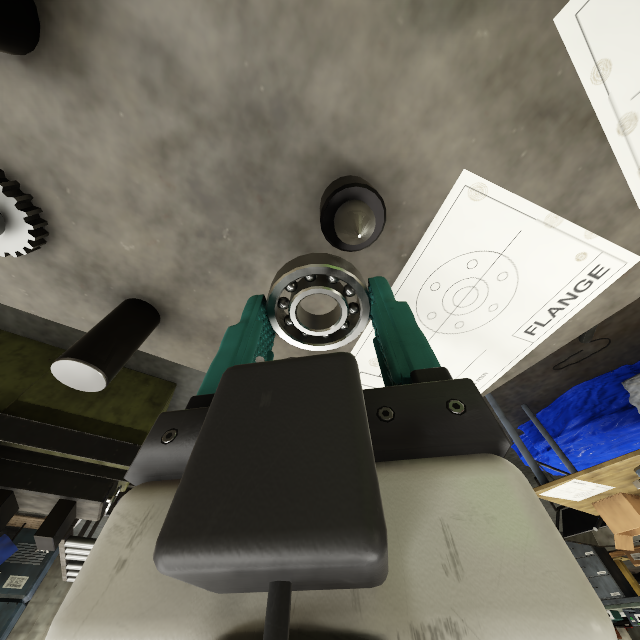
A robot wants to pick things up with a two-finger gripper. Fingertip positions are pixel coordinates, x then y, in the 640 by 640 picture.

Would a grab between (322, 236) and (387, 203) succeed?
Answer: Yes

